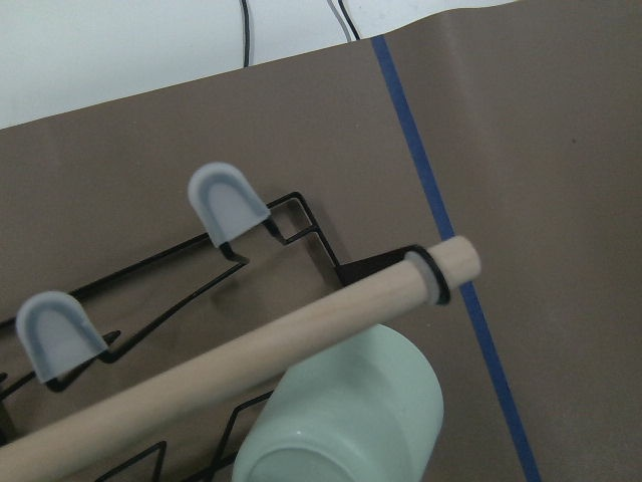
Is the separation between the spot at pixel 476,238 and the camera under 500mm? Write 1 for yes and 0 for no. 1
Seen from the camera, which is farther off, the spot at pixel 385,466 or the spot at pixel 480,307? The spot at pixel 480,307
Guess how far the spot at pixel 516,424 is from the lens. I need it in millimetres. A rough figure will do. About 321mm
